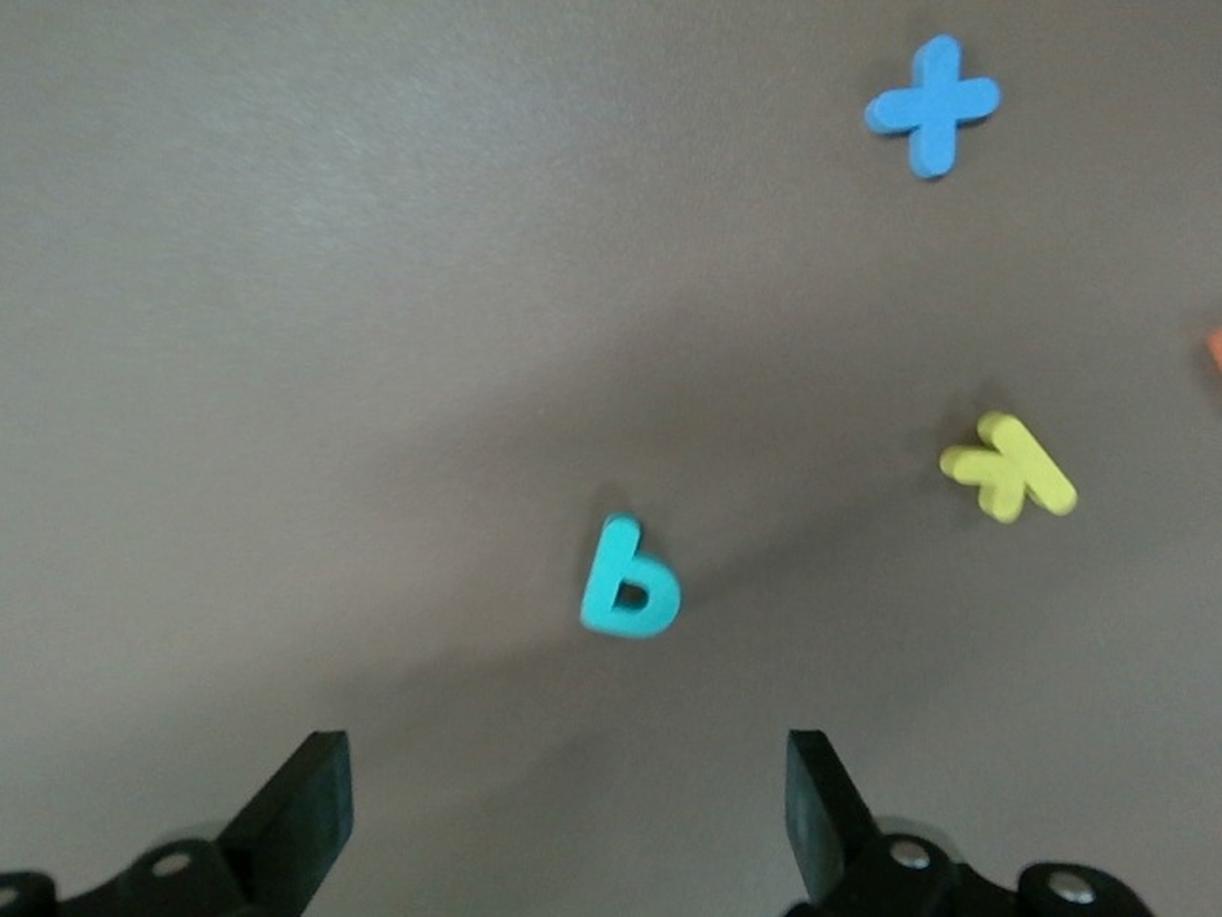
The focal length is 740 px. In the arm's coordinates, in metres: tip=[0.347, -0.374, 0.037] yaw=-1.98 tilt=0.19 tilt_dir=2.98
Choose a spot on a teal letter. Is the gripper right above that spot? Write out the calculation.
Teal letter: at (617, 564)
Going straight down, the gripper lands at: (572, 643)
Offset right in the picture ~ 0.013 m
Offset up in the picture ~ 0.025 m
Picture right, in the arm's axes = (cos(yaw), sin(yaw)) = (cos(-1.98), sin(-1.98)) = (-0.398, -0.917)
Picture up, in the arm's axes = (-sin(yaw), cos(yaw)) = (0.917, -0.398)
Move = offset right * picture right + offset up * picture up = 0.013 * (-0.398, -0.917) + 0.025 * (0.917, -0.398) = (0.018, -0.022) m
New position = tip + move = (0.347, -0.374) + (0.018, -0.022) = (0.365, -0.396) m
Distance to move = sqrt(0.018**2 + (-0.022)**2) = 0.028 m
Lined up (within 0.02 m)? 0.028 >= 0.02, so no
